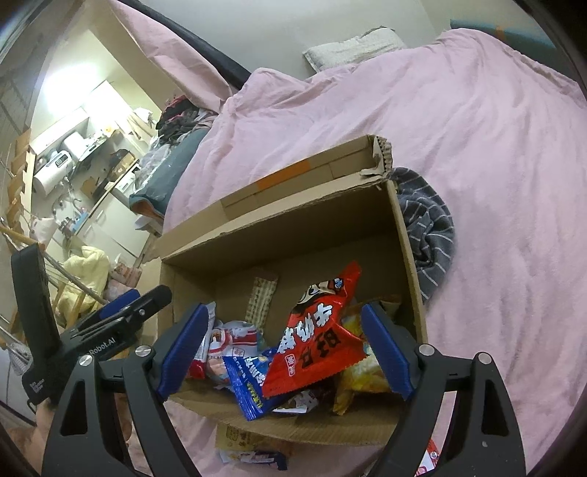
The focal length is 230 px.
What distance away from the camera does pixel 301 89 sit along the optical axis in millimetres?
762

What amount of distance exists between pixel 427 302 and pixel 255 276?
219 mm

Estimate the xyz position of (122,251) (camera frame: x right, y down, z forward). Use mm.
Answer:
(-1801, 80, 2050)

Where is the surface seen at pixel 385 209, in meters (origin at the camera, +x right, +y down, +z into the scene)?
(0.086, -0.030, 0.179)

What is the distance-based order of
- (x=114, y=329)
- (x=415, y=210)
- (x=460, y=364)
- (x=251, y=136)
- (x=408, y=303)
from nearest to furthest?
(x=460, y=364), (x=114, y=329), (x=408, y=303), (x=415, y=210), (x=251, y=136)

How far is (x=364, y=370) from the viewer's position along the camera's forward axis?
0.146 metres

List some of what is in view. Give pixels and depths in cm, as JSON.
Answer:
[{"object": "red snack bag", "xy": [315, 337], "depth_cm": 15.1}, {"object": "box", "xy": [330, 429], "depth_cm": 12.7}, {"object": "blue packet", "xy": [250, 381], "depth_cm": 18.6}, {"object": "yellow bag", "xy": [360, 378], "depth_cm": 14.4}]

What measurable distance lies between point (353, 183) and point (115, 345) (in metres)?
0.208

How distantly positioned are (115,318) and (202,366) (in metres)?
0.138

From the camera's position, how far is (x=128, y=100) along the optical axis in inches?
81.00

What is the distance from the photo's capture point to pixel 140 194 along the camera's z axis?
475mm

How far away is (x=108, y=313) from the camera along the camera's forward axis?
18.0 cm

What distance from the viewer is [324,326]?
5.75 inches

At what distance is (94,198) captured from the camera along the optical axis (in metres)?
2.006

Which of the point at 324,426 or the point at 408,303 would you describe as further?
the point at 408,303

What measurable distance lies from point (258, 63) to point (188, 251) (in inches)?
57.65

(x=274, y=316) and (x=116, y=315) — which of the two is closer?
(x=116, y=315)

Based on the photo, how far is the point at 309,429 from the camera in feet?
0.432
